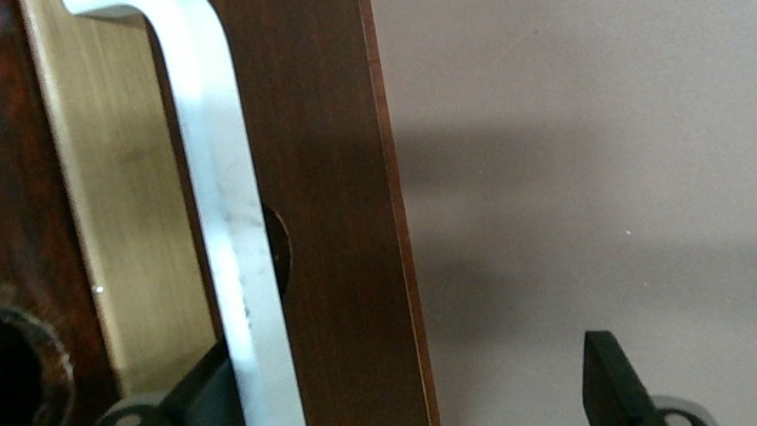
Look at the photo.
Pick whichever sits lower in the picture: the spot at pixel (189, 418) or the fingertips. The spot at pixel (189, 418)
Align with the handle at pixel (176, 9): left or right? Left
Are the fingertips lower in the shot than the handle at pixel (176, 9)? Yes
